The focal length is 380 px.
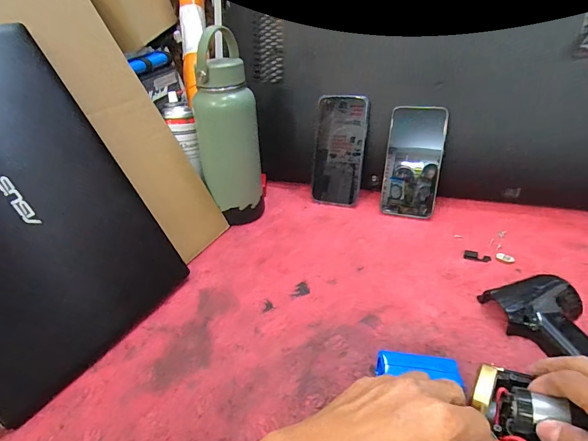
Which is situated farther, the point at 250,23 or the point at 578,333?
the point at 250,23

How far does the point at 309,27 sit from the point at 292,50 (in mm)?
42

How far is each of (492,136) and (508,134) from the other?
0.020 m

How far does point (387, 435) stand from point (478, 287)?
0.909 feet

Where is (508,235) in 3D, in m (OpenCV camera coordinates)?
(0.287, 0.020, 0.521)

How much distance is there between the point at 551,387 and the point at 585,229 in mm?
334

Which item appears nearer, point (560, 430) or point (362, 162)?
point (560, 430)

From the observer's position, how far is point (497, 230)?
53.2cm

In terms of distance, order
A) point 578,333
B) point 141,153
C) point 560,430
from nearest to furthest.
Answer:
point 560,430 → point 578,333 → point 141,153

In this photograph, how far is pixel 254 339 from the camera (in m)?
0.391

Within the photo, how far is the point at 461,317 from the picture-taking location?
0.403m

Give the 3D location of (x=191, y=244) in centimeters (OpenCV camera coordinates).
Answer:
(-14.2, 3.2, 51.3)

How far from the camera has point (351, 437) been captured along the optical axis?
21.5cm

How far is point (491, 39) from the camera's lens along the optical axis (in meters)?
0.510

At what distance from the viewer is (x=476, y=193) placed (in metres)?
0.593

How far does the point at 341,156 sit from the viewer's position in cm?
61.0

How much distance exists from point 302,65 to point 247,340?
1.464 ft

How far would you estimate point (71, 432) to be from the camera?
298 millimetres

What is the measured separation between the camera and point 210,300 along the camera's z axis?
44.4 cm

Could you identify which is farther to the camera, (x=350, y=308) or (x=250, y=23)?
(x=250, y=23)

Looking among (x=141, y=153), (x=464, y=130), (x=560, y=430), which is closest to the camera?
(x=560, y=430)

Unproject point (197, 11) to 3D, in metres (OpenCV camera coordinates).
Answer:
(-0.178, -0.384, 0.687)

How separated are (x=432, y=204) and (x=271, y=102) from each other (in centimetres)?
31.3
